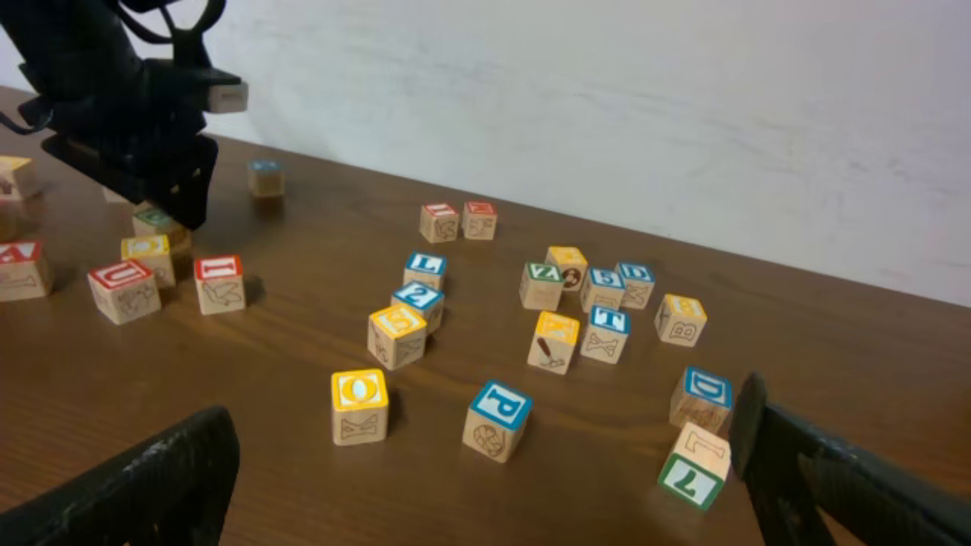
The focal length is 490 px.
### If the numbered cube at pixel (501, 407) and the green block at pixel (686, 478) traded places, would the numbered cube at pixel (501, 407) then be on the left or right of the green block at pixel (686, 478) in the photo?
Right

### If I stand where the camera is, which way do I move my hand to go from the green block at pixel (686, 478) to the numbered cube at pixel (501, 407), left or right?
Left

